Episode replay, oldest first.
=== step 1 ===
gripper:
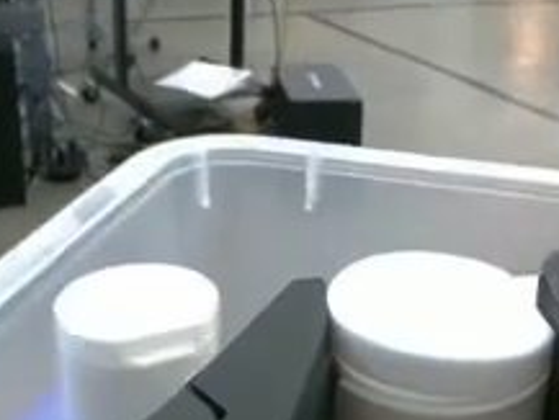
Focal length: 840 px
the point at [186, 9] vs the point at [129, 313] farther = the point at [186, 9]
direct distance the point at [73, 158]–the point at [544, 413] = 3.02 m
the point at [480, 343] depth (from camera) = 0.09 m
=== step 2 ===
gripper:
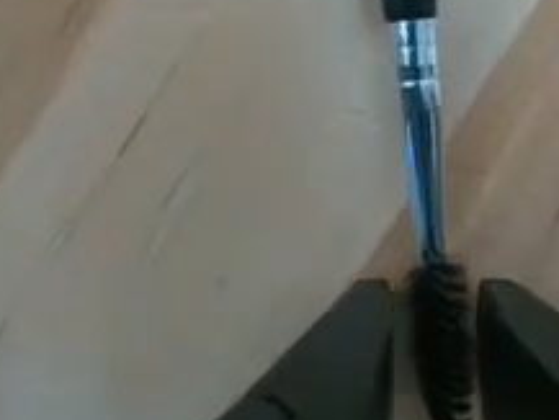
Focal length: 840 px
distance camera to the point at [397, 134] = 0.11 m
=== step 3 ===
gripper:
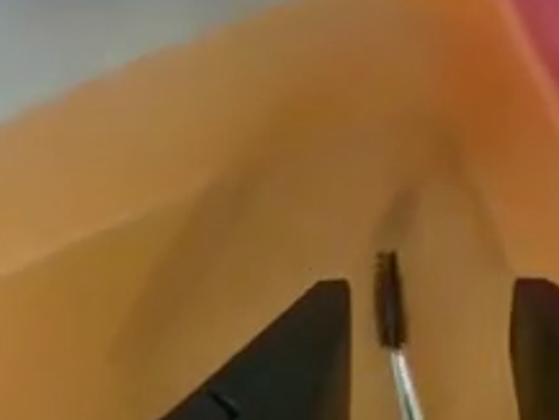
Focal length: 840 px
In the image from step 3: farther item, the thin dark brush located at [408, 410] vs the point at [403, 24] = the thin dark brush located at [408, 410]
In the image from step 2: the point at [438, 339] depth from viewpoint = 0.11 m
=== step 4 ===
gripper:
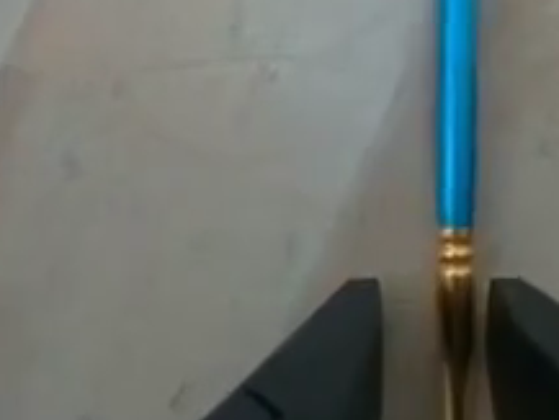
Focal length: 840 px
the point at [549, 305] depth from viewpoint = 0.09 m
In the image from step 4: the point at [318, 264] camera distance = 0.10 m
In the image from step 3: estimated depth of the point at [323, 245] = 0.22 m
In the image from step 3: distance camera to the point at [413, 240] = 0.21 m
